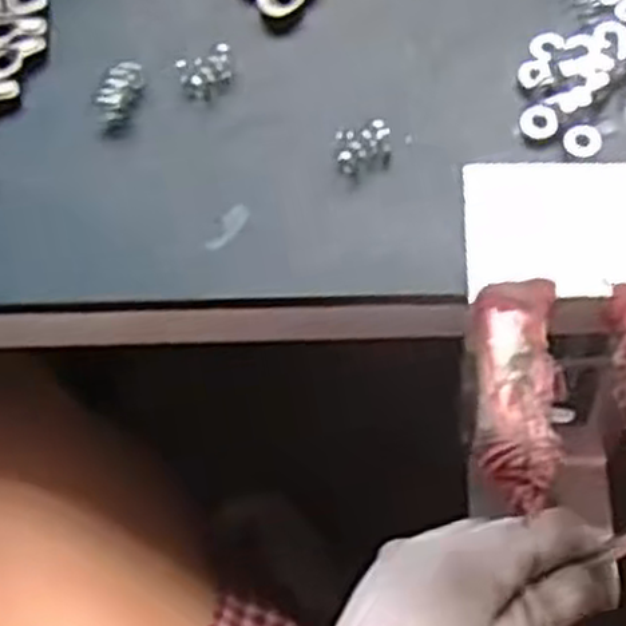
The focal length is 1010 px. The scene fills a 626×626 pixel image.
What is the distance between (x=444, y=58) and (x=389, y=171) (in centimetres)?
6.1

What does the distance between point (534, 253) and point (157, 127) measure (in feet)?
0.53

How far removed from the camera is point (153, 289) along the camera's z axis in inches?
15.67

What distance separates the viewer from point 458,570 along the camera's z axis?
0.36 meters

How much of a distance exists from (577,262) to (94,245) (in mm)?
185

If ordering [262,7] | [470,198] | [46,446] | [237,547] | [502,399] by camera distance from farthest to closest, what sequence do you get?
[237,547] > [46,446] > [262,7] > [470,198] > [502,399]

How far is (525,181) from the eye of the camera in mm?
386

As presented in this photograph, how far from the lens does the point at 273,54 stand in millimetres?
424

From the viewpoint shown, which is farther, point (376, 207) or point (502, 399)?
point (376, 207)

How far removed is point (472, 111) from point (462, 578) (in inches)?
7.17

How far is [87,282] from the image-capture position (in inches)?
15.65

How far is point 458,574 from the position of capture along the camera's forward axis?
0.36m

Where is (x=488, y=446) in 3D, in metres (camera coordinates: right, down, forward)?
(0.055, 0.041, 0.317)

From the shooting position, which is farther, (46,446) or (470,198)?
(46,446)

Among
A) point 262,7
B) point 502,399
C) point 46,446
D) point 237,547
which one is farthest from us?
point 237,547

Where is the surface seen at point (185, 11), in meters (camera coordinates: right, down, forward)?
(-0.055, -0.130, 0.435)

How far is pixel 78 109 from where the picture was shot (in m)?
0.42

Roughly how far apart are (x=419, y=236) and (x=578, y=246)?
0.195ft

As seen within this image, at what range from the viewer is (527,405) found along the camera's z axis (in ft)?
1.05

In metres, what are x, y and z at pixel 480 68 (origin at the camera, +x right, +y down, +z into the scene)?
(0.070, -0.102, 0.414)

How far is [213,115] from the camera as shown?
0.41m

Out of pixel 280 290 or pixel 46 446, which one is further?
pixel 46 446

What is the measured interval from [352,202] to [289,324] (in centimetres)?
5.3
